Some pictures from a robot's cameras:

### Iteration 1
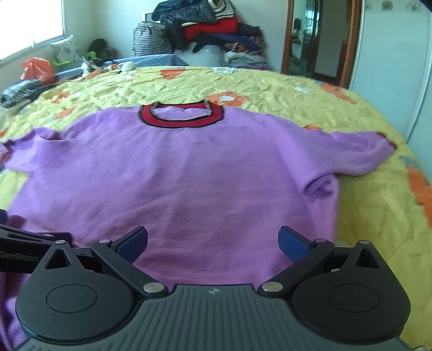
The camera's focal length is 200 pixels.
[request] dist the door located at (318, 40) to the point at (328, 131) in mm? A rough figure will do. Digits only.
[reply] 4041
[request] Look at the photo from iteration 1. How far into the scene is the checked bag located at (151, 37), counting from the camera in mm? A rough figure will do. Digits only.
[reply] 1489
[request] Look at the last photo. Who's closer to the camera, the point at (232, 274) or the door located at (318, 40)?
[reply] point at (232, 274)

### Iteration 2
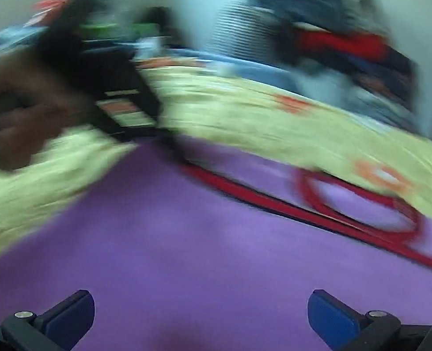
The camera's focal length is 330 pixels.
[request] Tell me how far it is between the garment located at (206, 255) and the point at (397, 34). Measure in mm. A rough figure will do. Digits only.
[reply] 2452
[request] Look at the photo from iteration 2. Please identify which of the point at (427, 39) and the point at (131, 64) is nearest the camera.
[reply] point at (131, 64)

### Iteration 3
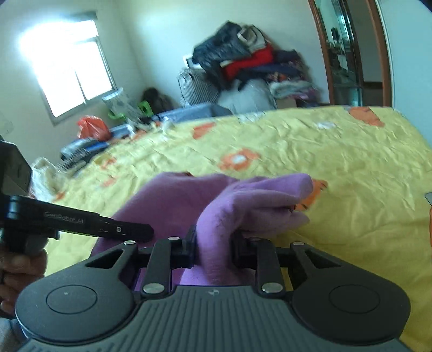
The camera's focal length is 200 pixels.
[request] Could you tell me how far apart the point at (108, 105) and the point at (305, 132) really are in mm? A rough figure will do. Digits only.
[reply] 2637
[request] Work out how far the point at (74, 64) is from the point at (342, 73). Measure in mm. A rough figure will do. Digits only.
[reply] 4472
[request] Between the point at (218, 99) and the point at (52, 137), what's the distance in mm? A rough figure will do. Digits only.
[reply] 2001
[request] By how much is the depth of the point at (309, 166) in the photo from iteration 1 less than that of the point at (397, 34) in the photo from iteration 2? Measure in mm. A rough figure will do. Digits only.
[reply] 1773

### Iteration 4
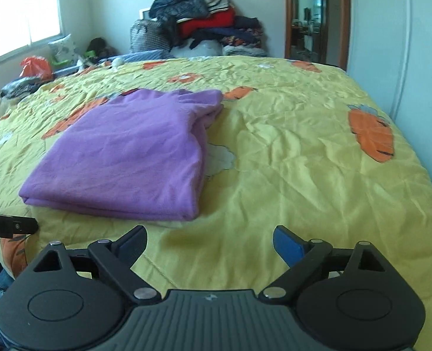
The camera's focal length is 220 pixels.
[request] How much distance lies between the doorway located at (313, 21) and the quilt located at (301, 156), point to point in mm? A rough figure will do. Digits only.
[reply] 4455
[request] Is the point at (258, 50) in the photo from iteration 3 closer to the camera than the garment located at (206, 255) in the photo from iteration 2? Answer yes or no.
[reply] no
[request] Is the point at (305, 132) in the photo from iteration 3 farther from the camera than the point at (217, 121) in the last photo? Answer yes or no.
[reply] yes
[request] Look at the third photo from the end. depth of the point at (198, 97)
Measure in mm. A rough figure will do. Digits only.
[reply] 622
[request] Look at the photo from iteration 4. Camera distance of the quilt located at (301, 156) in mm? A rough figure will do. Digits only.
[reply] 244
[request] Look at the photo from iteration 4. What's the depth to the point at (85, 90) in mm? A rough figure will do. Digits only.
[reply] 596
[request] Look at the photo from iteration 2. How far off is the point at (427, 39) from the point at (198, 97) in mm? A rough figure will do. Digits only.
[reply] 2183
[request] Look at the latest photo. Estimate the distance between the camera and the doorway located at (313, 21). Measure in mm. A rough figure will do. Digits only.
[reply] 3125
